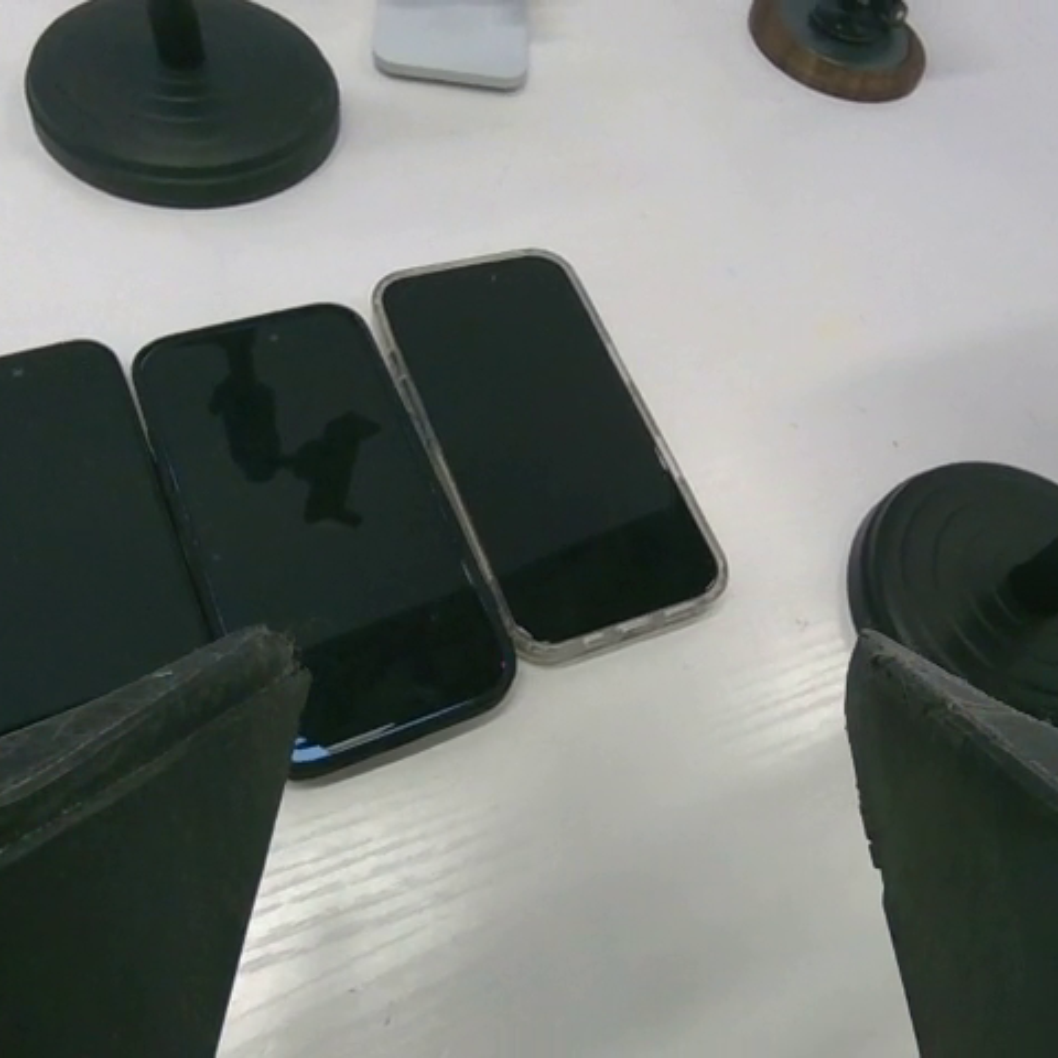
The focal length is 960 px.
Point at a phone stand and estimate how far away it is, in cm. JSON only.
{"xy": [177, 87], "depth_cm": 35.0}
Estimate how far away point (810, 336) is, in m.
0.38
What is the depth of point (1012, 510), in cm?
33.9
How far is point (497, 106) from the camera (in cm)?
40.9
